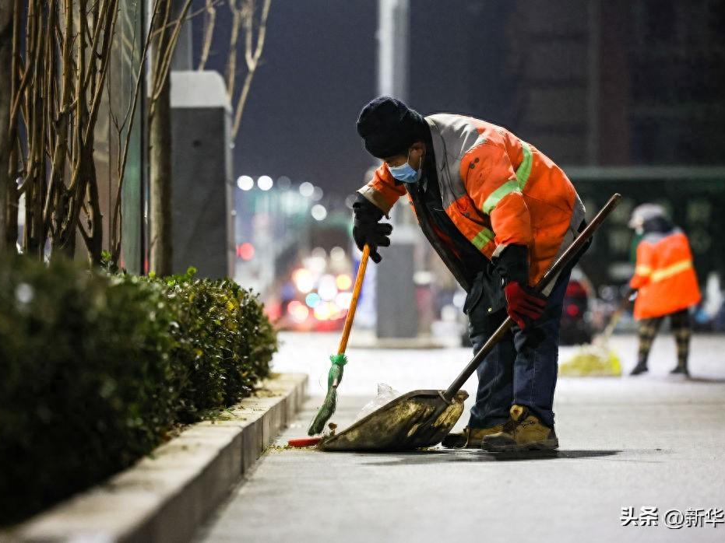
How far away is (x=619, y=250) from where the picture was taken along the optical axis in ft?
134

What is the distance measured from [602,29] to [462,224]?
61.0 metres

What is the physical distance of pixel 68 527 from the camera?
3469 millimetres

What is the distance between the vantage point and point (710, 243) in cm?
3954

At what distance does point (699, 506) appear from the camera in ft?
17.5

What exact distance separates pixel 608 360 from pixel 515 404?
785cm

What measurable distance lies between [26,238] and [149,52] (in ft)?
15.8

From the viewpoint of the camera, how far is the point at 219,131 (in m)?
12.5

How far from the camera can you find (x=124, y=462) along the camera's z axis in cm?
468

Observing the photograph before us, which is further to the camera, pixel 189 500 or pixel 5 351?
pixel 189 500

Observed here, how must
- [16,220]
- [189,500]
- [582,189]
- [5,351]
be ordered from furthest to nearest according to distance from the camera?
[582,189], [16,220], [189,500], [5,351]

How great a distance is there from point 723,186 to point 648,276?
24.8 metres

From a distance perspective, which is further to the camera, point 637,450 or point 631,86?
point 631,86

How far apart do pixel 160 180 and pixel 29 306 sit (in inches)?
276

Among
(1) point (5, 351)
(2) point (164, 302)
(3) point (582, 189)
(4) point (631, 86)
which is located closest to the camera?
(1) point (5, 351)

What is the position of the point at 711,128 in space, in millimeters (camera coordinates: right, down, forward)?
(13307, -5450, 56740)

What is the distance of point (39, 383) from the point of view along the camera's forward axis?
12.5 feet

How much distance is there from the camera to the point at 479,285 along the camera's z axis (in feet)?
23.9

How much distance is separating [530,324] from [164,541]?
10.5 feet

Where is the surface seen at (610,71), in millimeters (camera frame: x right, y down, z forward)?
(11035, -8936, 66315)

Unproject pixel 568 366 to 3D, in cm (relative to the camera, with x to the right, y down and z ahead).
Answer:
(200, 92, 1449)

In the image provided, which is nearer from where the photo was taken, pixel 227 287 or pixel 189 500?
pixel 189 500

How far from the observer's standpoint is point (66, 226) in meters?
7.22
